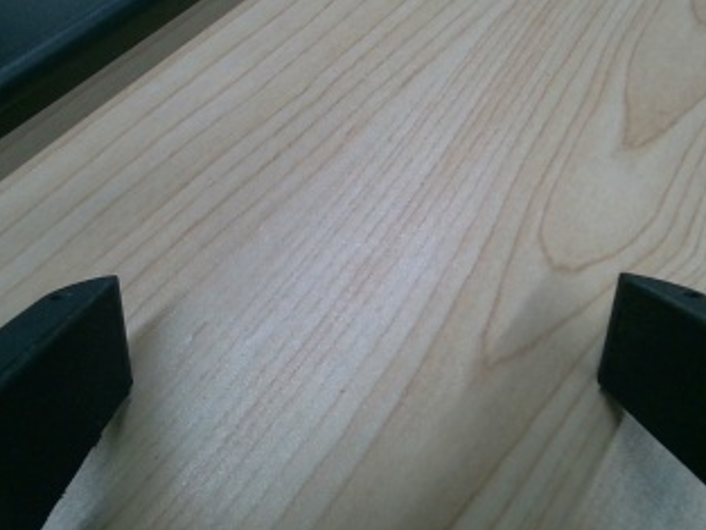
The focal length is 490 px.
what's the real distance the surface at (x=305, y=411) to the surface at (x=429, y=228)
1) 36 mm
2) 67 mm
3) 124 mm
4) 20 mm
2
Looking at this photo, is the surface at (x=429, y=228) or the surface at (x=684, y=109) farther from where the picture was taken?
1) the surface at (x=684, y=109)
2) the surface at (x=429, y=228)
1
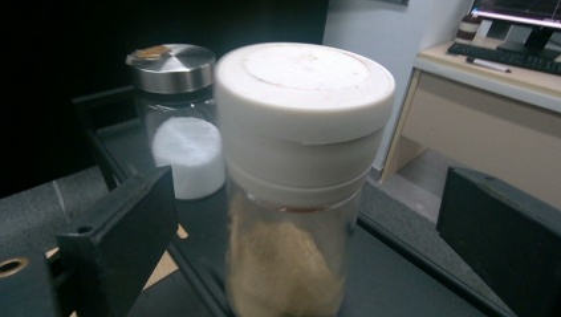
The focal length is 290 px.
what's the real distance the surface at (x=414, y=31) to the surface at (x=182, y=147)
1) 2415 mm
2) 662 mm
3) 1264 mm
3
Looking at this photo, is the surface at (x=192, y=208) or the surface at (x=16, y=202) farther from where the picture was taken?
1) the surface at (x=192, y=208)
2) the surface at (x=16, y=202)
2
